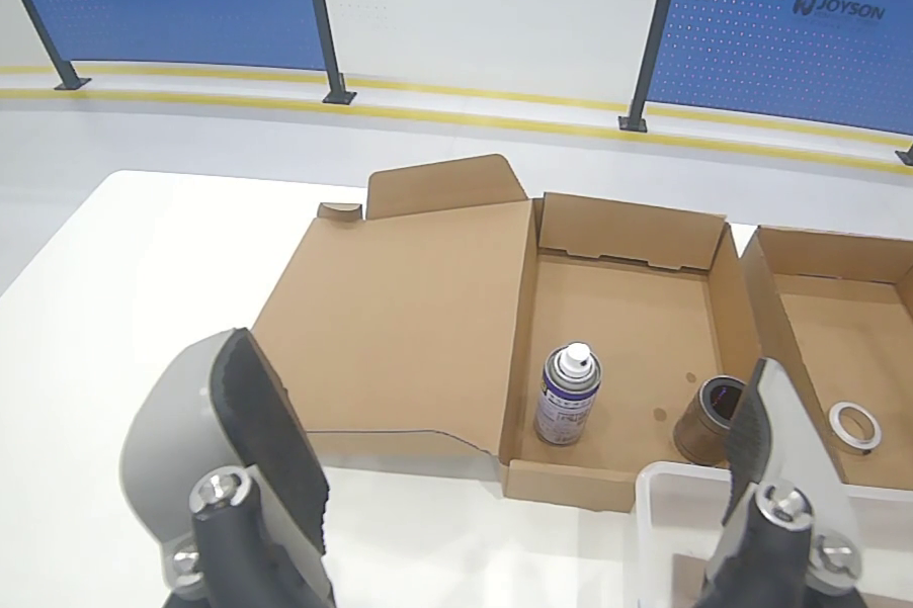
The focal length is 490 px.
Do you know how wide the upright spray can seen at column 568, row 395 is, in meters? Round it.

0.04 meters

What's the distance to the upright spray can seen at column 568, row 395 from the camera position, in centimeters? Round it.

36 centimeters

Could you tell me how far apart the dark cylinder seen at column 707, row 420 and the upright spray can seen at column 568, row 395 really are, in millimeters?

117 millimeters

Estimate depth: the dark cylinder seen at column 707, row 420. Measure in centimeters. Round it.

38 centimeters

